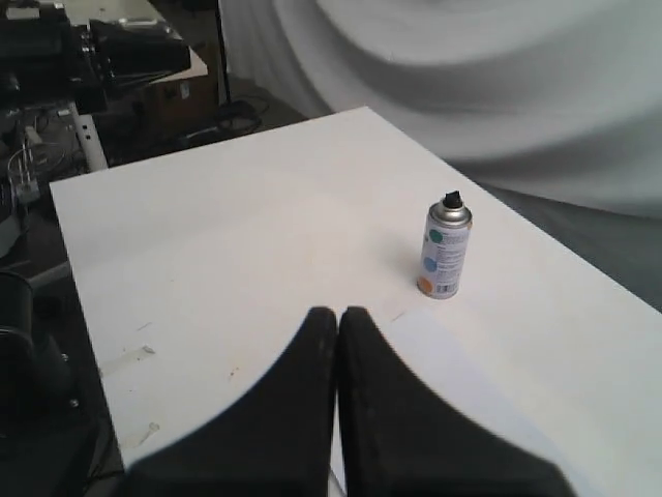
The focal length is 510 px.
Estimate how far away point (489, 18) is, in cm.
104.9
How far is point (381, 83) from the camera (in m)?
1.52
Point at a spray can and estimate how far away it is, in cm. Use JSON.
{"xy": [445, 250], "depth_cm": 69.4}
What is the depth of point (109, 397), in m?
0.64
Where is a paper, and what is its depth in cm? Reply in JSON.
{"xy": [455, 388], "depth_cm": 63.1}
